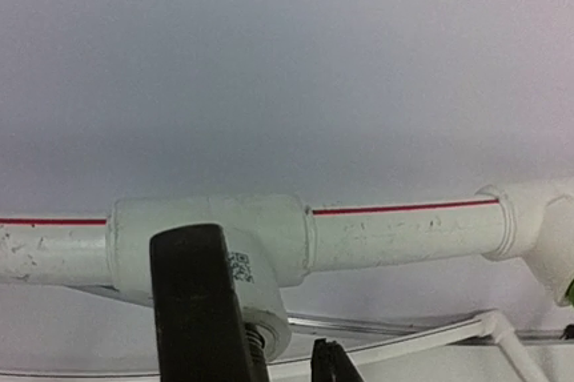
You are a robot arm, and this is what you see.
In this photo, is the gripper on the left or the right side of the black faucet?

right

Relative to the tee socket, is the black faucet closer to or farther from the camera?

closer

